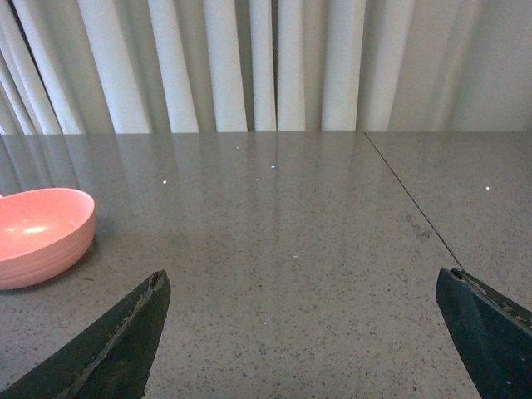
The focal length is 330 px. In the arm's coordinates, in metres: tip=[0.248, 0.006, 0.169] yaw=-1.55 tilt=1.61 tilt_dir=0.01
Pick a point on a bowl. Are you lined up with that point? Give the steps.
Bowl: pixel (42, 233)
Going straight down, the gripper lands: below the image
Offset right in the image ≈ -0.272 m
Offset up in the image ≈ 0.243 m
Image right, in the arm's axes = (cos(yaw), sin(yaw)) = (cos(-1.55), sin(-1.55)) = (0.021, -1.000)
Image up, in the arm's axes = (-sin(yaw), cos(yaw)) = (1.000, 0.021)
Move = offset right * image right + offset up * image up = -0.272 * (0.021, -1.000) + 0.243 * (1.000, 0.021) = (0.237, 0.277) m
Target = tip + move = (0.248, 0.006) + (0.237, 0.277) = (0.485, 0.283) m
Length of the move = sqrt(0.237^2 + 0.277^2) = 0.365 m
Lined up (within 0.02 m)? 0.365 >= 0.02, so no
